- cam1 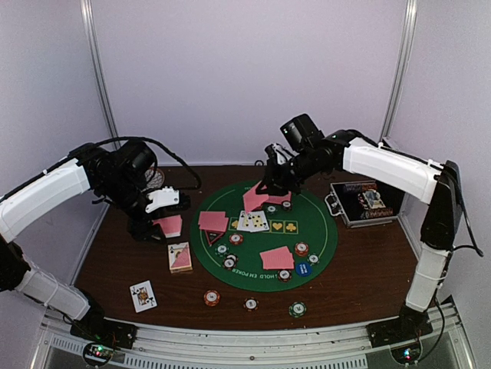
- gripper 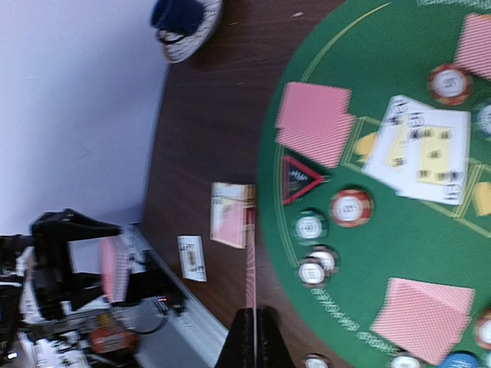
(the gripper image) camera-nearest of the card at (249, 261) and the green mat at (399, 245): The green mat.
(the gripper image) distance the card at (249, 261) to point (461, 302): 10.9 inches.
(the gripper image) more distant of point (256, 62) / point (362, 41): Point (256, 62).
